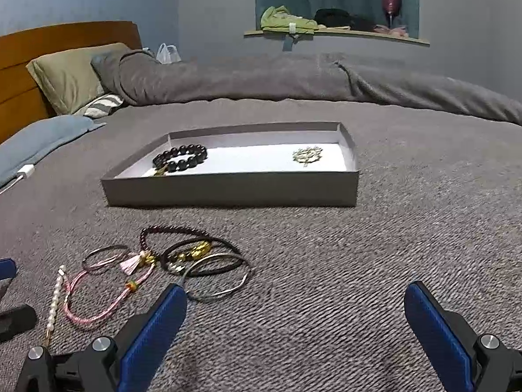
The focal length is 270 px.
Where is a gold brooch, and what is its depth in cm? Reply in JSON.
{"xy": [304, 156], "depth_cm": 36.8}
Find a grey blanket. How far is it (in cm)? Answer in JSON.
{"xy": [135, 76], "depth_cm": 92.8}
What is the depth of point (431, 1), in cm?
160.6
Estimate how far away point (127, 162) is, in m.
0.324
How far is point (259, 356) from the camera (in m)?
0.126
